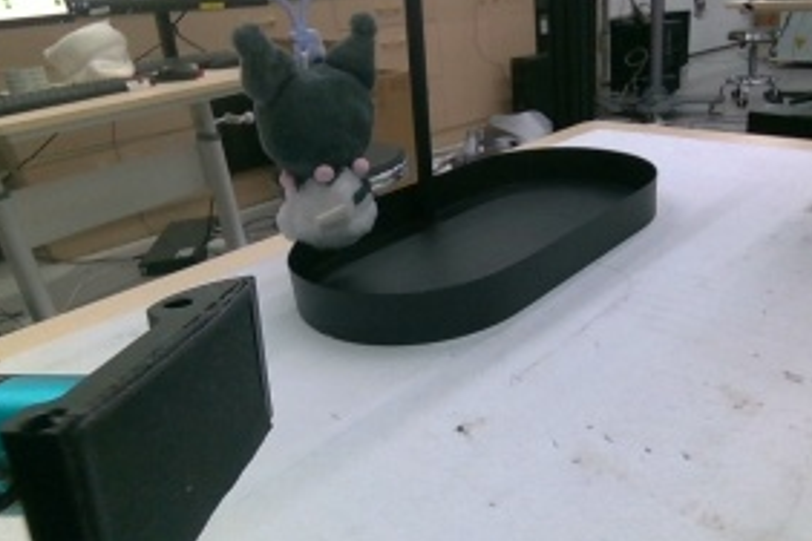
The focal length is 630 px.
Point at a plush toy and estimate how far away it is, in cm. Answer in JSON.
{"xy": [312, 99], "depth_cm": 32.8}
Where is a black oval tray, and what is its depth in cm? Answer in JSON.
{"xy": [482, 234], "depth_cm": 45.1}
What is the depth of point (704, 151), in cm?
61.4
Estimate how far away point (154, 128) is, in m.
2.068
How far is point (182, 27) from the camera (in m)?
1.943
